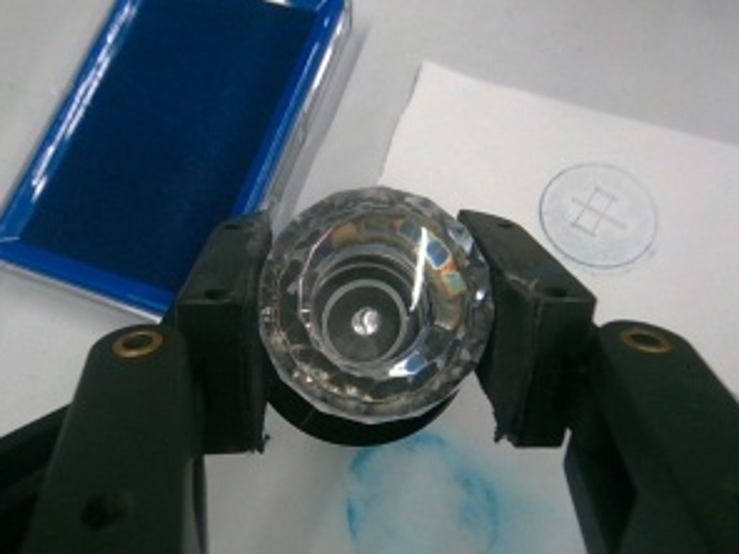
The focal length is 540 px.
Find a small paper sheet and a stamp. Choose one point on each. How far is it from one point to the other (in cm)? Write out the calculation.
Small paper sheet: at (690, 223), depth ≈ 18.4 cm
Stamp: at (597, 203), depth ≈ 18.8 cm
Difference across the image ≈ 3.1 cm
Depth difference = 18.8 - 18.4 = 0.4 cm
Total distance = sqrt(difference across the image^2 + depth difference^2) = sqrt(3.1^2 + 0.4^2) = 3.1 cm
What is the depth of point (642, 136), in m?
0.193
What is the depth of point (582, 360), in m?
0.082
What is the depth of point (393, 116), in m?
0.202
